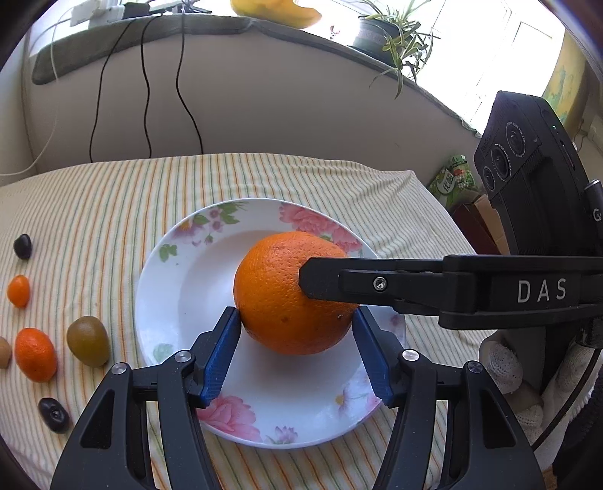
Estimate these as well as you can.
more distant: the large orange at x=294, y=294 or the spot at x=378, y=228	spot at x=378, y=228
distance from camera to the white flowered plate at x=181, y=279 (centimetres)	13.7
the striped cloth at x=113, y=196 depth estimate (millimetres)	176
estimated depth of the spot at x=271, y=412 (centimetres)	10.0
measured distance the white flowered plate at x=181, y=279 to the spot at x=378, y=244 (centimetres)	20.2
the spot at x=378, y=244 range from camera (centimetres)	24.9
